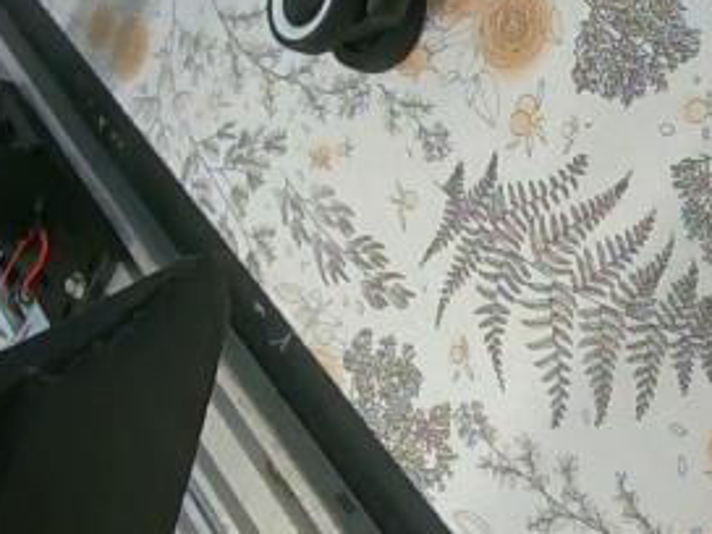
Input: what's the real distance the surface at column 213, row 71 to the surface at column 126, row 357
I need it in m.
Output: That's roughly 0.471 m.
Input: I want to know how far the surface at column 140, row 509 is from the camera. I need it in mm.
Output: Somewhere near 127 mm.
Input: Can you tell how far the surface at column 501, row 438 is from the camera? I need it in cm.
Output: That's 41.7 cm.
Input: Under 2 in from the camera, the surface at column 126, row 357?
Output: No.
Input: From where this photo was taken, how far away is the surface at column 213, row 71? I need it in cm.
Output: Its depth is about 57.4 cm.
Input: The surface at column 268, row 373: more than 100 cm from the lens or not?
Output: No.
